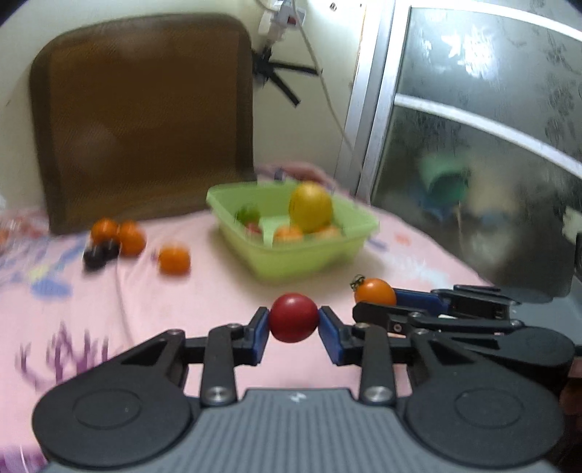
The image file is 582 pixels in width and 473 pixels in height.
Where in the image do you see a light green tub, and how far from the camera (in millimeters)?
(302, 251), 248 millimeters

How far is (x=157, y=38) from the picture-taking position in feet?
0.890

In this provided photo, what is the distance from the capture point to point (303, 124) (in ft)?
1.767

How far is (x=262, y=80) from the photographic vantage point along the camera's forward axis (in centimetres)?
42.7

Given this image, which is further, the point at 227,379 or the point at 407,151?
the point at 407,151

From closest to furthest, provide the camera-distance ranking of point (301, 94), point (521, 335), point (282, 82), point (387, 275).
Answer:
point (521, 335), point (387, 275), point (282, 82), point (301, 94)

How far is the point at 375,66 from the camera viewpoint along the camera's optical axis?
0.506 metres

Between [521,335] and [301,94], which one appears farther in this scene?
[301,94]

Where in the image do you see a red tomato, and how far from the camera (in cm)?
(294, 317), 13.5 cm

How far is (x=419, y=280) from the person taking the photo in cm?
31.2

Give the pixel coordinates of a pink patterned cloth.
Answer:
[146,309]

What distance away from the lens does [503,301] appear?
0.140 m

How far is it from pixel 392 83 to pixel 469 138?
0.724ft

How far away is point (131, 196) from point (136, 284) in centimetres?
21.5

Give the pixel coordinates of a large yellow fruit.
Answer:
(311, 207)

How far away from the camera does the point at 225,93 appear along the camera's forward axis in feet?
1.274

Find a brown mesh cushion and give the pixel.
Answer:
(146,120)

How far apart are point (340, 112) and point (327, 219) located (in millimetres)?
375

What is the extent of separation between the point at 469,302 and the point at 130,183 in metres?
0.463

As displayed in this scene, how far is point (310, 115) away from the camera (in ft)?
1.764

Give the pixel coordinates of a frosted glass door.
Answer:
(491, 127)

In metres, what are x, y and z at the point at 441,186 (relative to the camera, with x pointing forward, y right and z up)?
(0.510, 0.307, 0.137)

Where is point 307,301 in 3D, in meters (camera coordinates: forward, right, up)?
(0.142, 0.005, -0.027)
